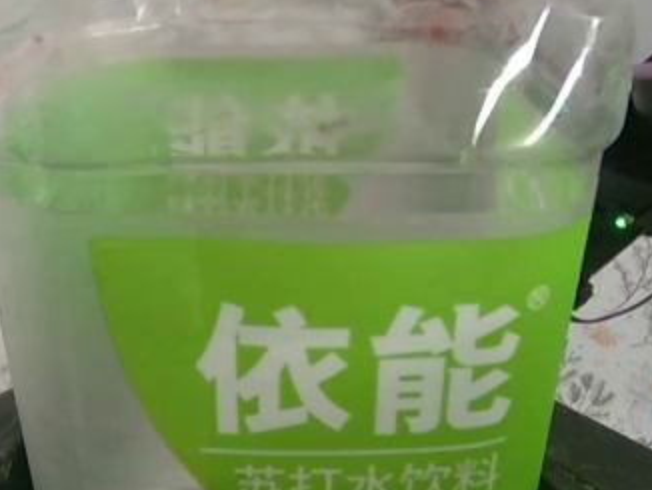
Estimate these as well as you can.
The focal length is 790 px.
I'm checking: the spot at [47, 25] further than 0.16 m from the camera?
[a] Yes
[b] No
b

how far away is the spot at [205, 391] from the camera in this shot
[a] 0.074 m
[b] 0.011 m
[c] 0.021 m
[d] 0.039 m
a

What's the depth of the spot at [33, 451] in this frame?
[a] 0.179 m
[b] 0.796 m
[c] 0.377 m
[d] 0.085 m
d

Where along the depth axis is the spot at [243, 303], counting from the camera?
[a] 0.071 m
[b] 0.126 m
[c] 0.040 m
a

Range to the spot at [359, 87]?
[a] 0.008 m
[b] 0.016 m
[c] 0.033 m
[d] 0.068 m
d

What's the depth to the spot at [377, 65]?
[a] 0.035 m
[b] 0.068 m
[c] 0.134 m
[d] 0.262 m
b

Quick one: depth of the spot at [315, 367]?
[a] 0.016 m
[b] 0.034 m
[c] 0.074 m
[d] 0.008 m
c

